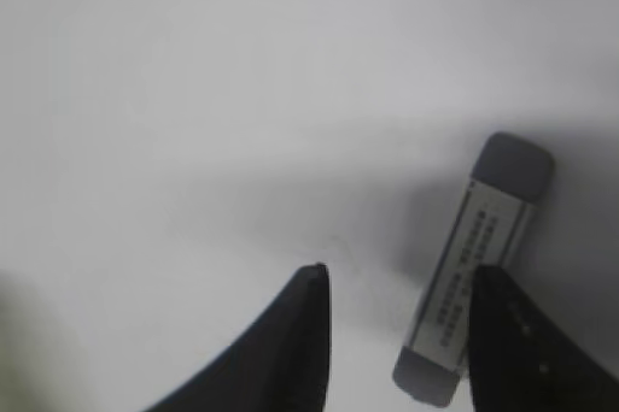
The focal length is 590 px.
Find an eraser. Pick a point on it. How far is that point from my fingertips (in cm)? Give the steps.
Where the fingertips would meet: at (398, 325), depth ≈ 12.0 cm
Eraser: at (512, 172), depth ≈ 12.7 cm
Ahead = object depth - fingertip depth = 12.7 - 12.0 = 0.7 cm
Right of the fingertips ≈ 2.4 cm
Down from the fingertips ≈ -3.1 cm
Straight-line distance = √(ahead² + right² + down²) = √(0.7² + 2.4² + (-3.1)²) = 4.0 cm
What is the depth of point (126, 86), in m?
0.164
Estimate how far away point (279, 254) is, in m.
0.157
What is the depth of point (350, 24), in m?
0.138
